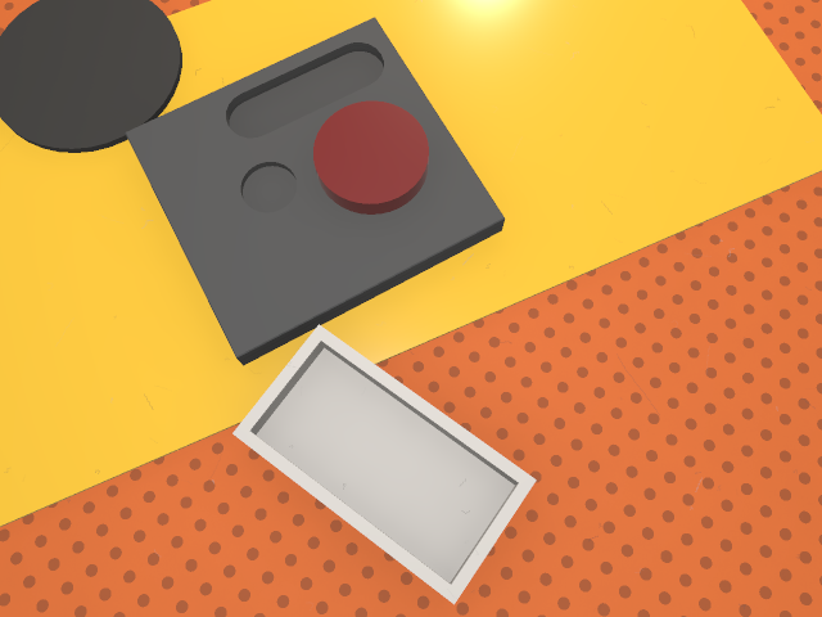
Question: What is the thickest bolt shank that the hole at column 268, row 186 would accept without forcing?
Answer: 2.6 cm

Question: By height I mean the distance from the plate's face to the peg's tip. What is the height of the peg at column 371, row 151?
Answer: 1.1 cm

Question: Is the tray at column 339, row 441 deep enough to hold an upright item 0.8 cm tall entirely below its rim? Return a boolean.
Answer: true

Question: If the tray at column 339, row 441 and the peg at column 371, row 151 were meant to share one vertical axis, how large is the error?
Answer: 13.4 cm

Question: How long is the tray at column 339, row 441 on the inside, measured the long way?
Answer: 10.0 cm

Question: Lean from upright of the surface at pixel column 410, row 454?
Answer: 90 degrees

